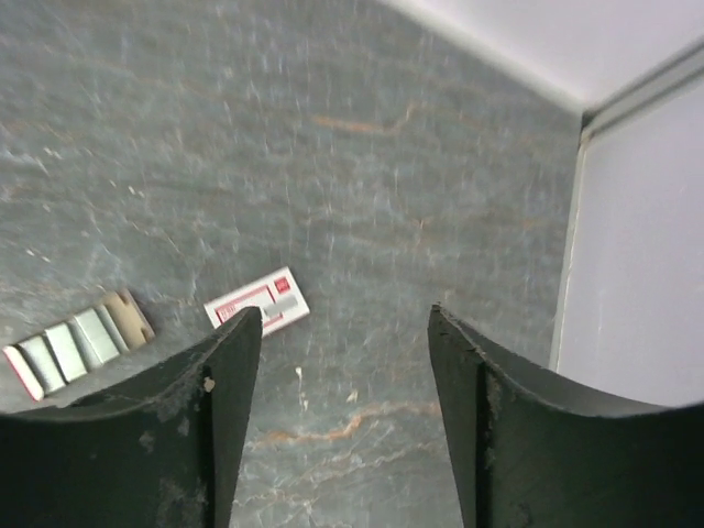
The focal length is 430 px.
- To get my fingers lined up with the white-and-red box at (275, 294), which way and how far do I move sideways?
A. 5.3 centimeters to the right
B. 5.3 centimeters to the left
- B
